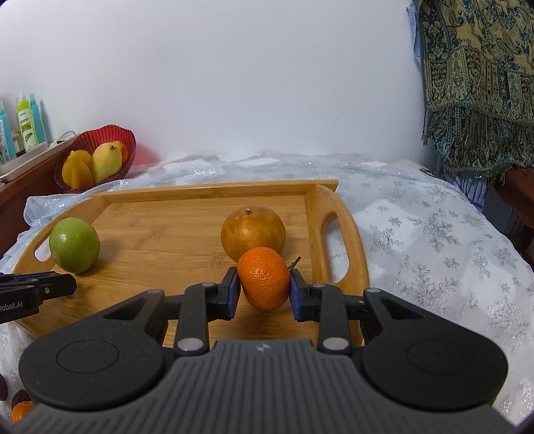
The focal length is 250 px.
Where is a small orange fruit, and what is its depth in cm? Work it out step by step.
Pixel: (262, 270)
Opposite edges: (255, 247), (275, 309)
Apparent span = √((275 - 255)² + (309 - 247)²) = 65 px
Physical span ≈ 3.5 cm
Distance from the camera = focal length × physical span / apparent span = 250 × 3.5 / 65 = 13.5 cm
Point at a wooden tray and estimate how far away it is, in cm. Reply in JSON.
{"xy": [160, 237], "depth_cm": 26.3}
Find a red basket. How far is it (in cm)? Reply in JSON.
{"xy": [87, 141], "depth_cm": 53.5}
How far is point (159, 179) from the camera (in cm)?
43.7
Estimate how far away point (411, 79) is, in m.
0.47
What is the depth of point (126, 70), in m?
0.51
